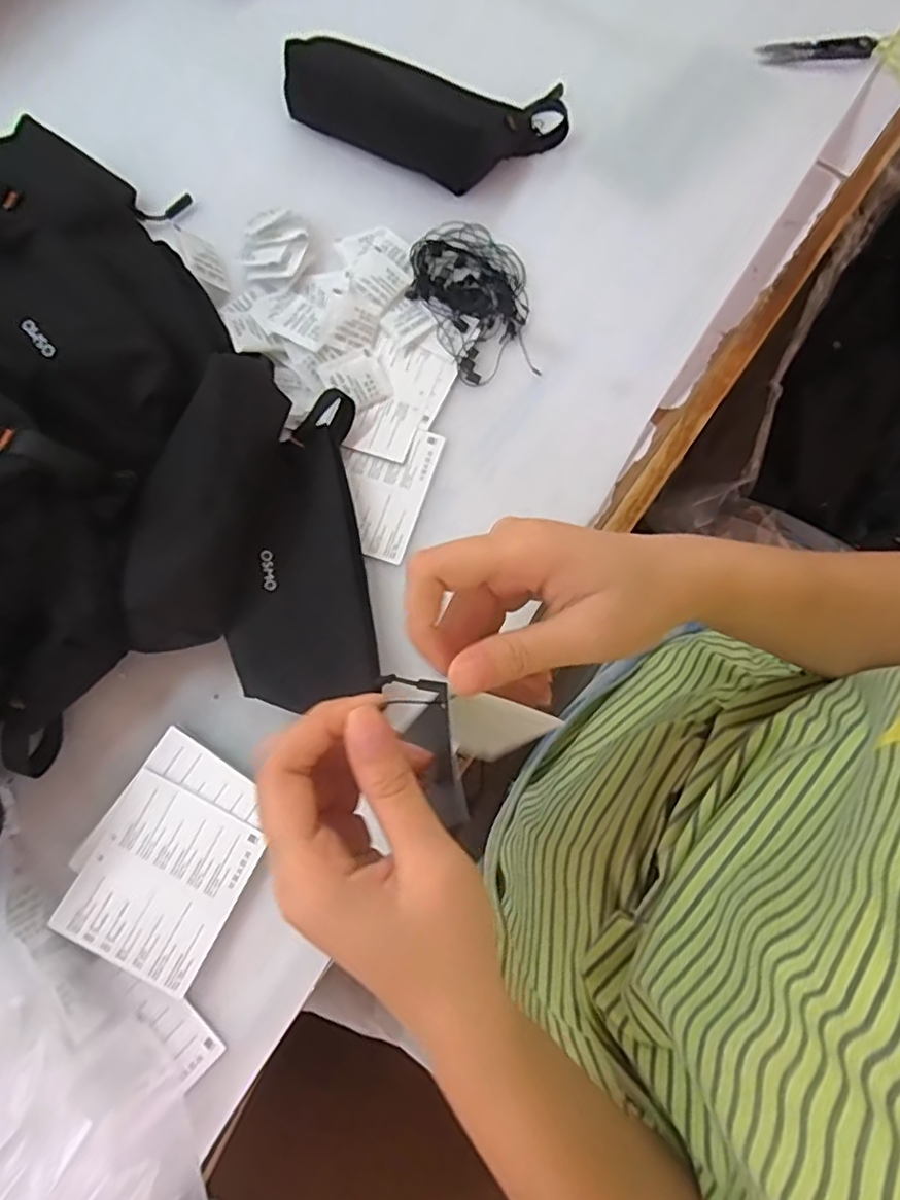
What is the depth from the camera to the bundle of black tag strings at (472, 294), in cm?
48.8
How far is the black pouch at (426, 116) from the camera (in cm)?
50.1
